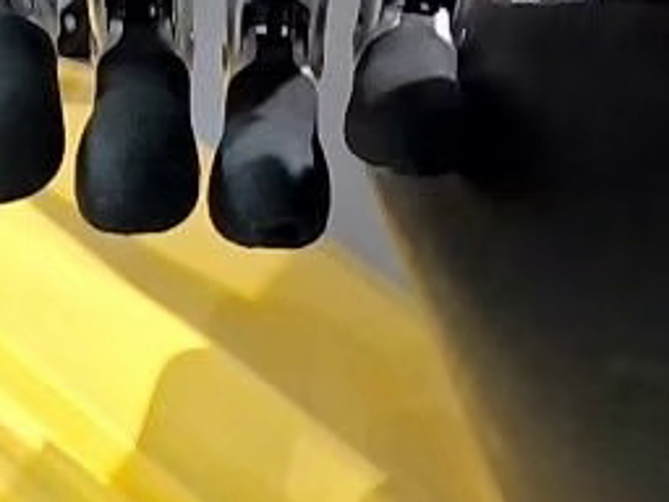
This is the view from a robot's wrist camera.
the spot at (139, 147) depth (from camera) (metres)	0.104
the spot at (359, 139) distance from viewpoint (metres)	0.111
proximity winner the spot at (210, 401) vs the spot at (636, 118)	spot at (636, 118)
